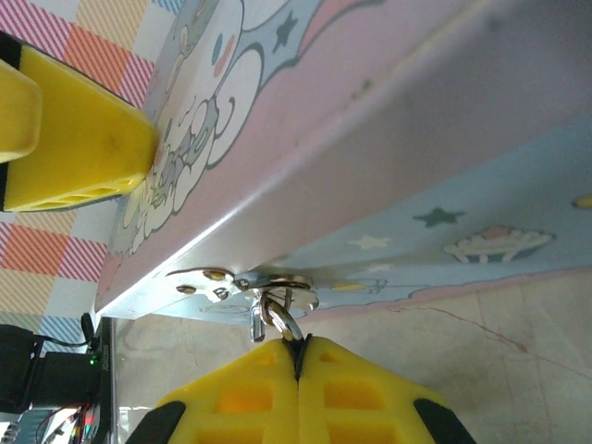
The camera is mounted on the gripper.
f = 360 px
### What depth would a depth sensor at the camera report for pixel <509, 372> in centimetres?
Around 8.3 cm

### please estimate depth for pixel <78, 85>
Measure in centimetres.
Around 11.5 cm

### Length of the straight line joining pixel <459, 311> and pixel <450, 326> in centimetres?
Around 0.5 cm

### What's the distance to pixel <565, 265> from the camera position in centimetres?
Around 7.4 cm

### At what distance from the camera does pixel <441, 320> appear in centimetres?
Around 10.0 cm

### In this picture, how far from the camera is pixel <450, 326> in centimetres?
Around 9.8 cm

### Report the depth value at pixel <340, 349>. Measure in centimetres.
Around 8.3 cm

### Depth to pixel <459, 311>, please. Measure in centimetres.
Around 9.7 cm

